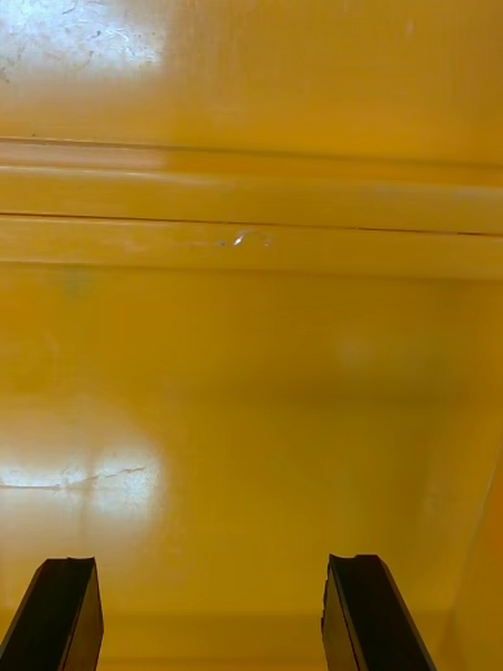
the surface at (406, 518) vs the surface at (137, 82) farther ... the surface at (406, 518)
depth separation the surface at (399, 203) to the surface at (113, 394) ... 9 cm
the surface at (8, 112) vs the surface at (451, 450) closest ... the surface at (8, 112)
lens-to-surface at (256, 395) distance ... 26 cm
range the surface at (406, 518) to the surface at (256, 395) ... 12 cm
